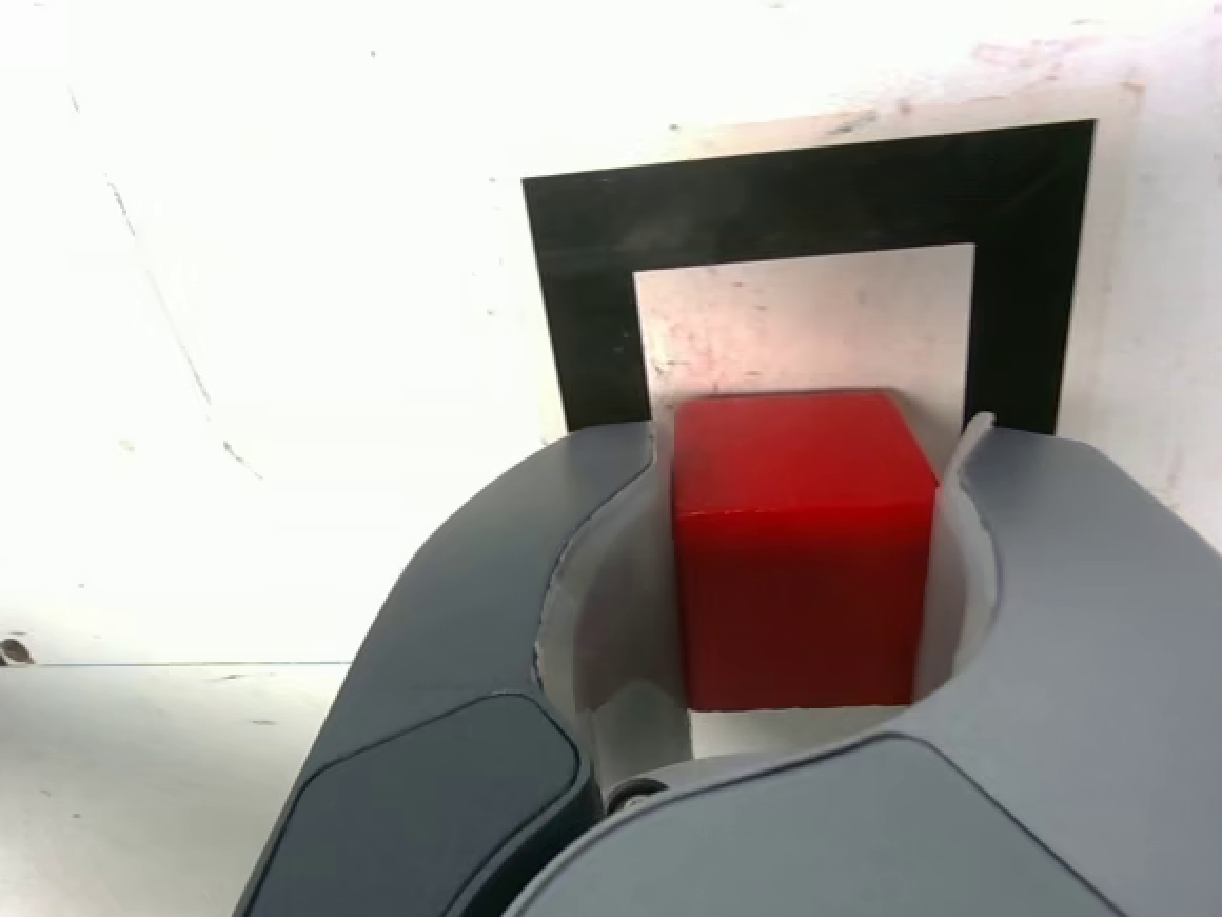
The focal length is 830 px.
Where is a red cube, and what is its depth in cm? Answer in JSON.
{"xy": [803, 490], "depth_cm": 12.2}
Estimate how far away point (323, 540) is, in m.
0.192
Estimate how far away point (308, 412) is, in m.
0.175
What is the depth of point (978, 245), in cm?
14.5
